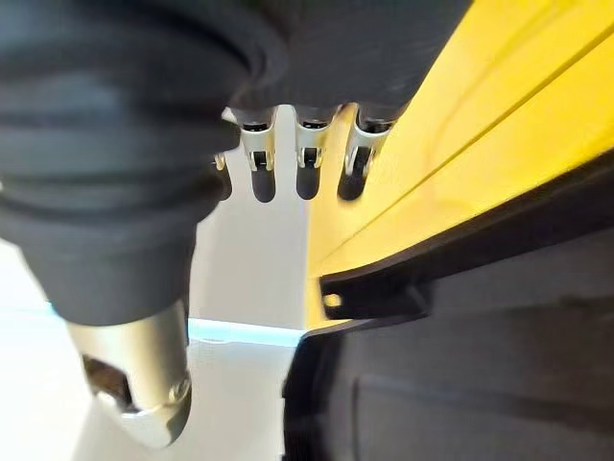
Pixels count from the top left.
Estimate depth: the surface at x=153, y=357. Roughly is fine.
9 cm
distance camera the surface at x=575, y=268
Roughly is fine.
10 cm
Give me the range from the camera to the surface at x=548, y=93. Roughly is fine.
13 cm
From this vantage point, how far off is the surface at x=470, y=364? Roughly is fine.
13 cm
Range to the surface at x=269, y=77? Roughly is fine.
7 cm
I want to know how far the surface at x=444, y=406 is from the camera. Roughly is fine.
14 cm
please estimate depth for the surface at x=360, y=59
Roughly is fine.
7 cm
